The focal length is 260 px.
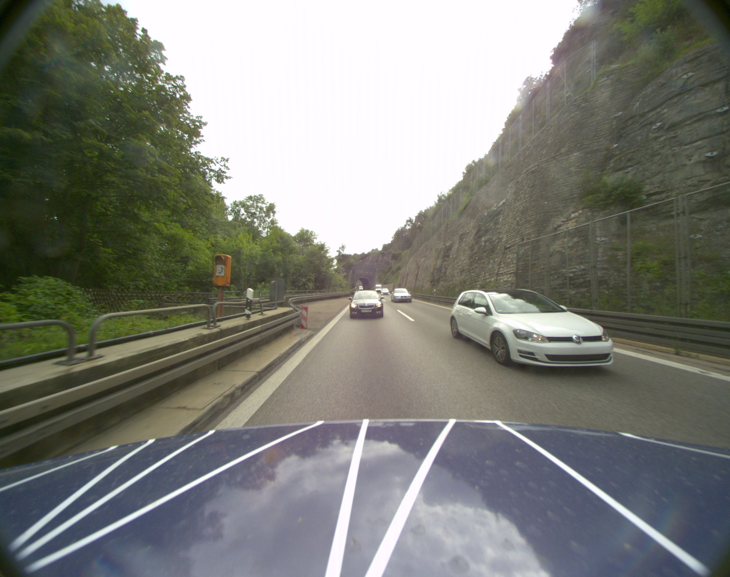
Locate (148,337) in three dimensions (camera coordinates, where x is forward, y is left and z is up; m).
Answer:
(5.60, 4.76, -1.00)

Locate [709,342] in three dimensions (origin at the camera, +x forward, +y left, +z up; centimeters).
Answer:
(504, -674, -99)

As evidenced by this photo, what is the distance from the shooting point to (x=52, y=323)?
15.1 feet

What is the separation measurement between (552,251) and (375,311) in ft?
30.5

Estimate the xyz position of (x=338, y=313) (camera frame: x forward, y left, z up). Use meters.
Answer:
(17.08, 1.85, -1.47)

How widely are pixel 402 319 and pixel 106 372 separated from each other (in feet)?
38.3

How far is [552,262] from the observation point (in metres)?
12.4

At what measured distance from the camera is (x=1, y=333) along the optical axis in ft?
12.4

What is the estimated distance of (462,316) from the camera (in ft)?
22.8

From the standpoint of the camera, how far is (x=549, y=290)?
34.3 feet

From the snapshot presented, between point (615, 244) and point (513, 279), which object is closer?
point (615, 244)

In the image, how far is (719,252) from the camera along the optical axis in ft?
28.7

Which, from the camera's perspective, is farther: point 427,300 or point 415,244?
point 415,244

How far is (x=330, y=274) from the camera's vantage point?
46168 mm

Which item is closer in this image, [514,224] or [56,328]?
[56,328]

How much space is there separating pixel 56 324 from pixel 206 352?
10.6 feet

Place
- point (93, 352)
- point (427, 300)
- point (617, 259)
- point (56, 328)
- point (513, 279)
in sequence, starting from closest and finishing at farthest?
1. point (93, 352)
2. point (56, 328)
3. point (617, 259)
4. point (513, 279)
5. point (427, 300)

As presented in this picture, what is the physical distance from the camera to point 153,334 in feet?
19.6

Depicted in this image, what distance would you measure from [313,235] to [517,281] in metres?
57.4

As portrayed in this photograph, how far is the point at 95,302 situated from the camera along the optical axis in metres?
7.15

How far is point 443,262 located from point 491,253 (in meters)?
10.4

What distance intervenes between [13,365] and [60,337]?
84 cm

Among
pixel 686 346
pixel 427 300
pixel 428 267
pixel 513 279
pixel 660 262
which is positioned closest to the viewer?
pixel 686 346
